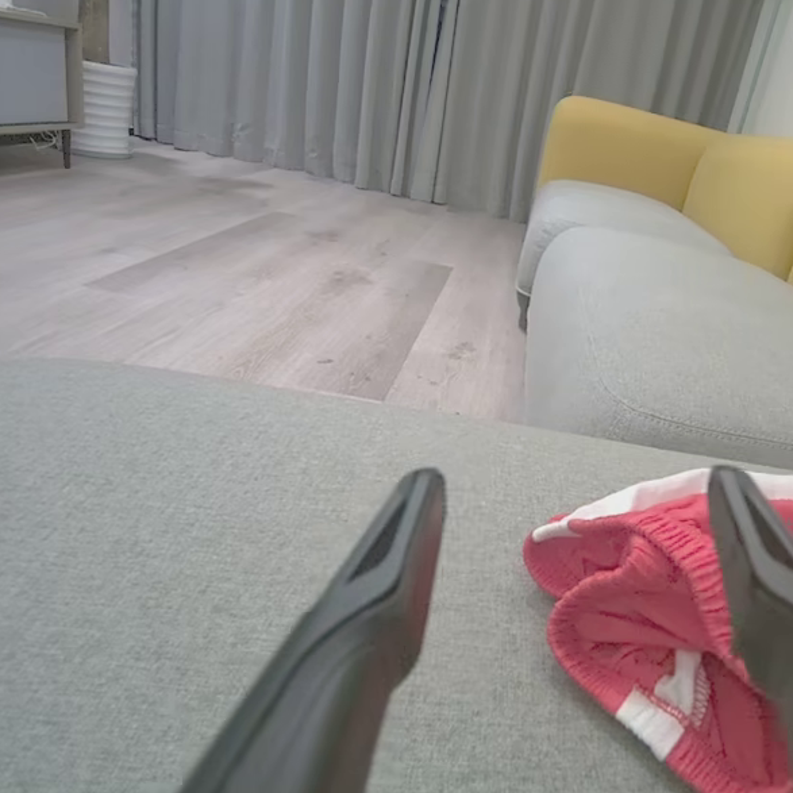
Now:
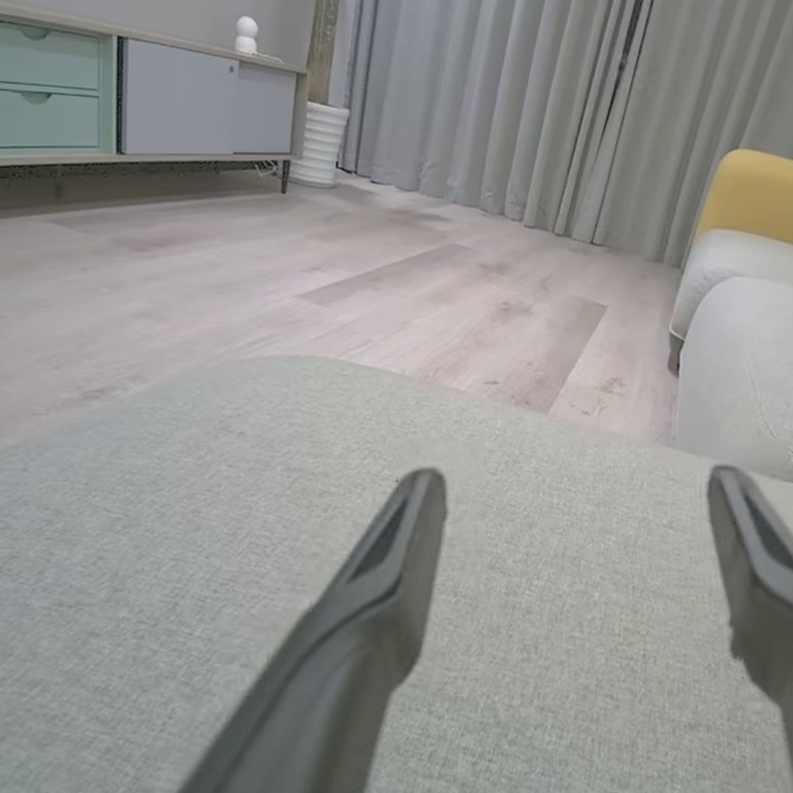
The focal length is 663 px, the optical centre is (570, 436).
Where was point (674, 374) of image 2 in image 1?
[524, 333]
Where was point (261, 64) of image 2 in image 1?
[17, 19]
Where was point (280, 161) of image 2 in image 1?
[58, 131]
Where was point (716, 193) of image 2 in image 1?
[553, 143]
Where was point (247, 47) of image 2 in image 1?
[0, 1]
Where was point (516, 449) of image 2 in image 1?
[284, 448]
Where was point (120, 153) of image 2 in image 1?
out of view
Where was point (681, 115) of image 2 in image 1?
[510, 62]
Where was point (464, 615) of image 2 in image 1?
[170, 687]
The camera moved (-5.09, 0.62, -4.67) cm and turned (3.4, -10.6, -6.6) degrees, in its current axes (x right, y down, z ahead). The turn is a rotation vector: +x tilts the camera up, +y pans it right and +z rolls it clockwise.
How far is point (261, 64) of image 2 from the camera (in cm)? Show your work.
Same point in image 1: (17, 19)
Lens distortion: too large to triangulate
Depth ≈ 232.1 cm
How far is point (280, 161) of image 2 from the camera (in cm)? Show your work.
Same point in image 1: (58, 131)
Lens distortion: too large to triangulate
Depth ≈ 266.9 cm
